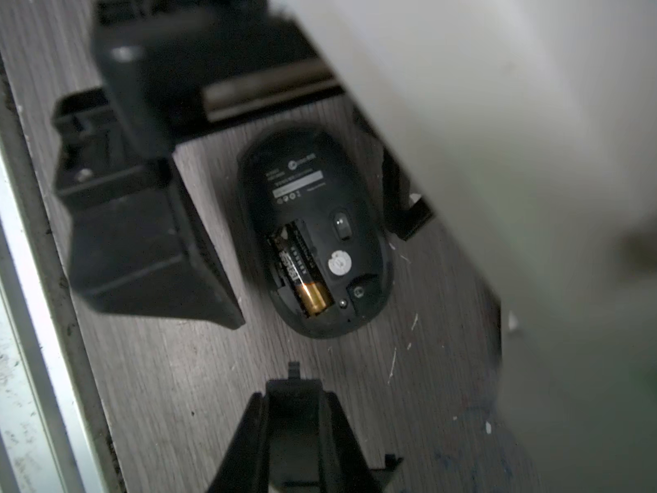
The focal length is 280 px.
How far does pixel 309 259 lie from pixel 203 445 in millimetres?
115

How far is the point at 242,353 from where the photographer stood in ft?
0.48

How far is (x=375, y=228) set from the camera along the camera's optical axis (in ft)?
0.42

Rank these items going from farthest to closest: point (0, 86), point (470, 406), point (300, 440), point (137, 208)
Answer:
point (470, 406)
point (0, 86)
point (300, 440)
point (137, 208)

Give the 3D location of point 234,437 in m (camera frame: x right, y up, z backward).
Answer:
(-0.024, -0.045, -0.066)

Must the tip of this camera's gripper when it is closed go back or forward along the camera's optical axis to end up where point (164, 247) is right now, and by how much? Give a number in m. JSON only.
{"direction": "back", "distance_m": 0.043}

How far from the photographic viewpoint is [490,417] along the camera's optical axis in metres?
0.18

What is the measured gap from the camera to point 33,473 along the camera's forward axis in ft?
0.41

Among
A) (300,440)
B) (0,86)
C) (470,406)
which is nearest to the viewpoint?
(300,440)

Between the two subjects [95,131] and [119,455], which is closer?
[95,131]

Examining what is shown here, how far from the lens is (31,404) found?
12.3 cm

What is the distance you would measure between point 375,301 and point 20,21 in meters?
0.21

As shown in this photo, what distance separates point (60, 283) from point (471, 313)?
0.23 m

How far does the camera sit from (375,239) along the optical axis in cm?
12.7

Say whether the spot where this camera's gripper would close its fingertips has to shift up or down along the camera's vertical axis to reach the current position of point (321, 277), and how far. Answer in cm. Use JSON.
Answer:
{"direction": "up", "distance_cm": 3.8}

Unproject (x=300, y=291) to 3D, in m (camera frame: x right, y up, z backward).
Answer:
(-0.014, -0.019, -0.126)

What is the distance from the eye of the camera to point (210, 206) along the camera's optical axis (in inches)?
5.43

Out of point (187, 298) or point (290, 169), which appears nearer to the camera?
point (187, 298)

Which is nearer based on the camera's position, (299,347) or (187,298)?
(187,298)

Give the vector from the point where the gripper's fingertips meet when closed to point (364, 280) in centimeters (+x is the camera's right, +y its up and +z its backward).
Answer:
(2.5, 3.7, -3.3)

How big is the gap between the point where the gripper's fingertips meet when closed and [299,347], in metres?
0.06

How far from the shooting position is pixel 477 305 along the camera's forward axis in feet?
0.57

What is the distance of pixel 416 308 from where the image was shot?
16.7cm

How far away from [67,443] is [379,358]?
0.17 metres

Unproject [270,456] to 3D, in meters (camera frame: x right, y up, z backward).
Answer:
(-0.014, -0.047, -0.064)

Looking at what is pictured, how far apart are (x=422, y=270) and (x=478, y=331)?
5.1cm

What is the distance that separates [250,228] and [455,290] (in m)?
0.12
